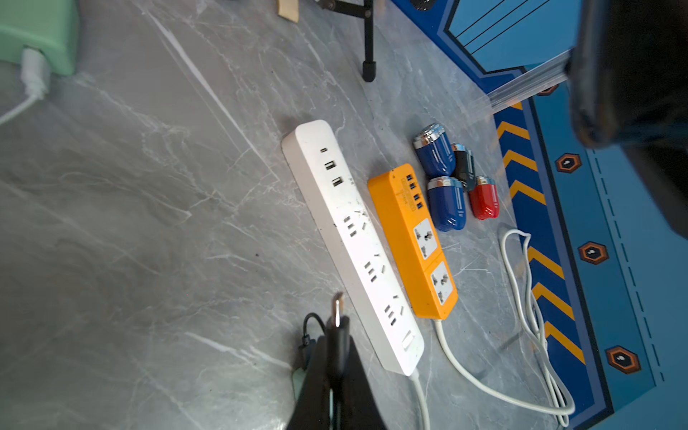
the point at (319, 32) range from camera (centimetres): 26.6
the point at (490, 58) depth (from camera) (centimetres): 57.6
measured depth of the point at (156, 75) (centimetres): 15.8
